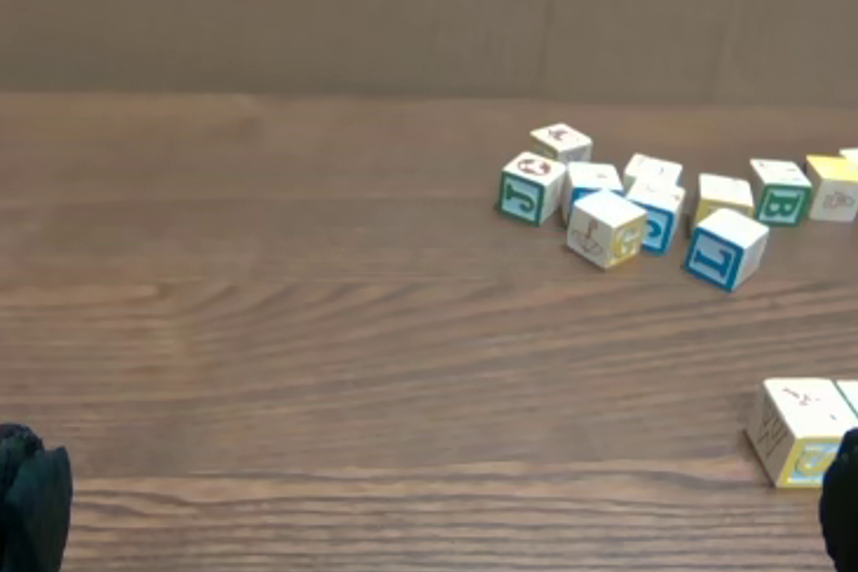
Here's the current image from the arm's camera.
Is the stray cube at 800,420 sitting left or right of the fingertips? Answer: Right
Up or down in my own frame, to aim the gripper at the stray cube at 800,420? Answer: Down
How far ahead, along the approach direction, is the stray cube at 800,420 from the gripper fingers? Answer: 0.15 meters
